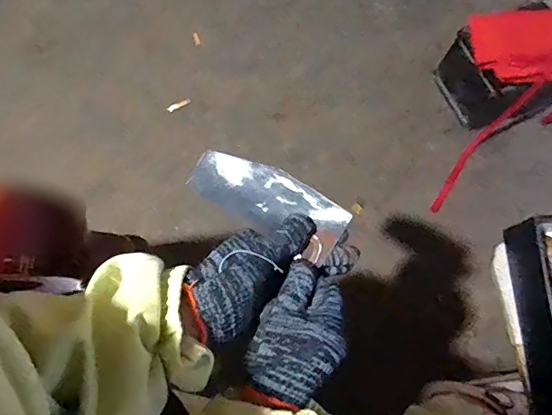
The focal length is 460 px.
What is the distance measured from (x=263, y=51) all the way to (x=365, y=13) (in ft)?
0.896

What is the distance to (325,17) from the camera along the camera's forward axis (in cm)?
110.0

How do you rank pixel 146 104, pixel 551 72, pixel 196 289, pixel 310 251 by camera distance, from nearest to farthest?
pixel 196 289 < pixel 310 251 < pixel 551 72 < pixel 146 104

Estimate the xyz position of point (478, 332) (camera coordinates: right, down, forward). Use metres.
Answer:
(0.397, 0.245, 0.909)

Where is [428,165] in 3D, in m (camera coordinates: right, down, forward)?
(0.320, -0.087, 0.977)

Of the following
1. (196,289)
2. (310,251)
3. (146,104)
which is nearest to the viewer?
(196,289)

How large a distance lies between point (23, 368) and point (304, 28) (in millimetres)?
980

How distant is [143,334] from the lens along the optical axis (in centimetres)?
32.6

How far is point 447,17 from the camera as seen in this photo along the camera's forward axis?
1.086 m

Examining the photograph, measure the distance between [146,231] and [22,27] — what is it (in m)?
0.586

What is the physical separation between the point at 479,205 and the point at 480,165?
90mm

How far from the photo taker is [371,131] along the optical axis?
3.327 ft

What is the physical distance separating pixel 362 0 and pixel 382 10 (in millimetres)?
55

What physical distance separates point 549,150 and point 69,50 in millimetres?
1083

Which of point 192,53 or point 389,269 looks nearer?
point 389,269

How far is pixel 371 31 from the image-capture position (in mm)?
1096

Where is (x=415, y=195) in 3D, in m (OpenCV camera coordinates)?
(0.296, -0.025, 0.983)

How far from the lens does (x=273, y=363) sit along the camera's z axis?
0.359 m

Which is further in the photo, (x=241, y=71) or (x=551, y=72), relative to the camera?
(x=241, y=71)

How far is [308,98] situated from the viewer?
104.0cm

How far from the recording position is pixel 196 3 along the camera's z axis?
1097 millimetres

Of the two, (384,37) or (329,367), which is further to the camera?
(384,37)

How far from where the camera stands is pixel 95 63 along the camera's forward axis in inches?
41.55
